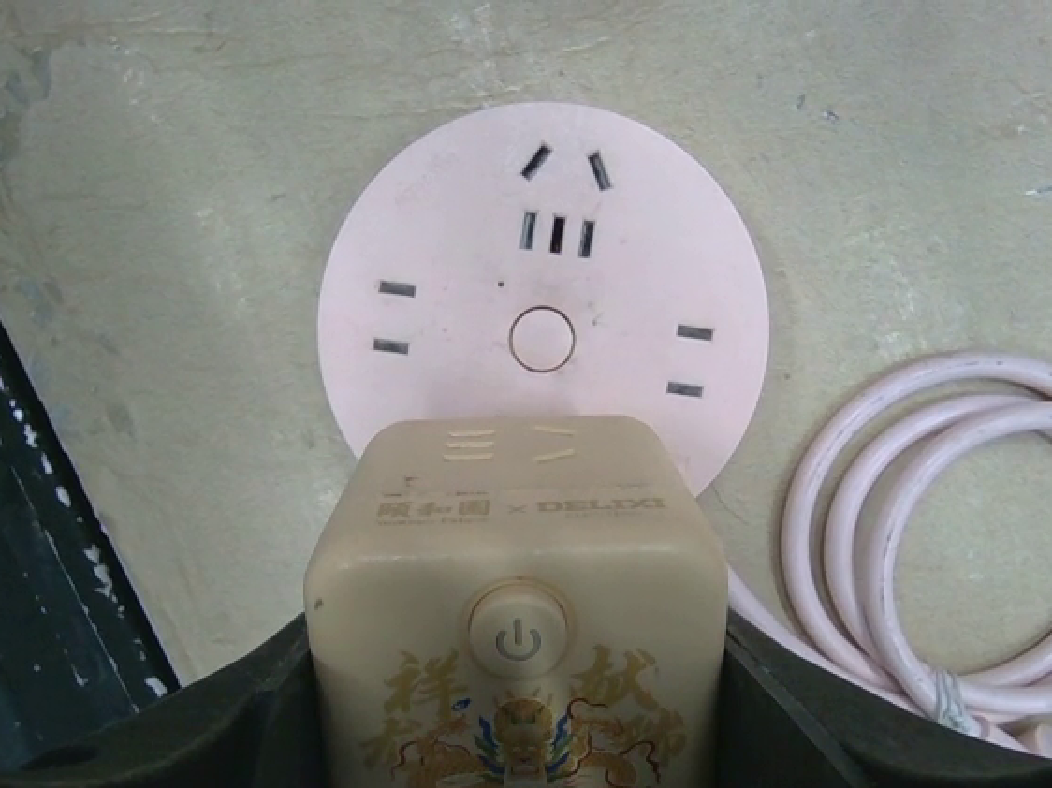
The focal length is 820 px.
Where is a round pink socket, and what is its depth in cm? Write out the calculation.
Position in the image: (543, 289)
Endpoints: (328, 262), (768, 313)
Apparent size = √((768 − 328)² + (313 − 262)²) = 443 px
Physical size ≈ 9.7 cm
Depth = focal length × physical size / apparent size = 820 × 9.7 / 443 = 18.0 cm
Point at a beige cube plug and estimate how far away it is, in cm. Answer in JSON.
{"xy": [515, 584], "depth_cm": 10.6}
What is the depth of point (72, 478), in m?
0.216
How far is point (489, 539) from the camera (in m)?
0.108
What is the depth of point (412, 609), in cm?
10.6
